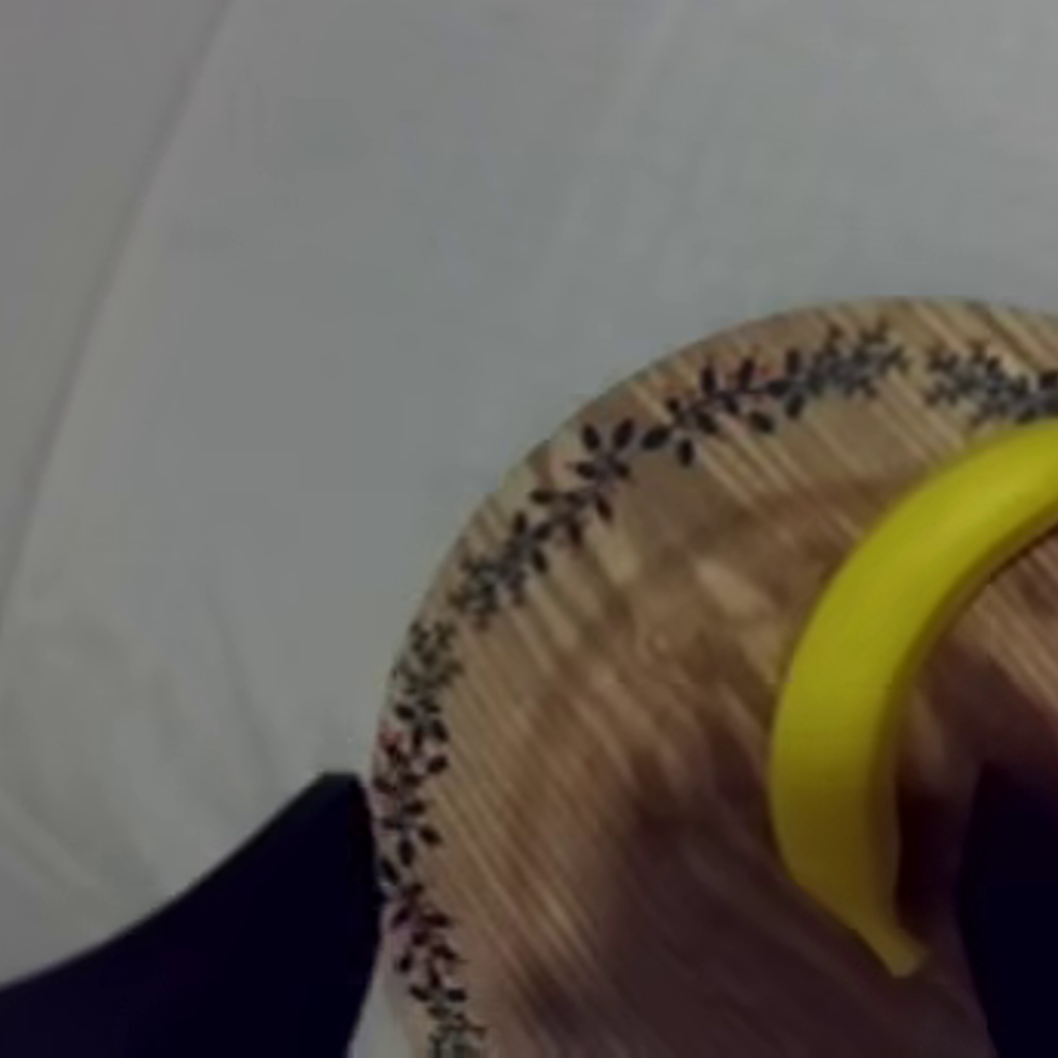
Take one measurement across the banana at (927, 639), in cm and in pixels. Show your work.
Real size ~ 14.1 cm
Edges: (817, 901), (1016, 428)
Apparent size = sqrt((1016 - 817)**2 + (901 - 428)**2) = 513 px
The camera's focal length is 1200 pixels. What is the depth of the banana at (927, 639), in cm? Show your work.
Distance = focal length * real size / apparent size = 1200 * 14.1 / 513 = 33.0 cm
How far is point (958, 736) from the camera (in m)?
0.326
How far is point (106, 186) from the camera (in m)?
0.444
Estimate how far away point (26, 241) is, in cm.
41.5
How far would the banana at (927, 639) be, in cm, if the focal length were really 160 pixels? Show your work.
Distance = focal length * real size / apparent size = 160 * 14.1 / 513 = 4.4 cm
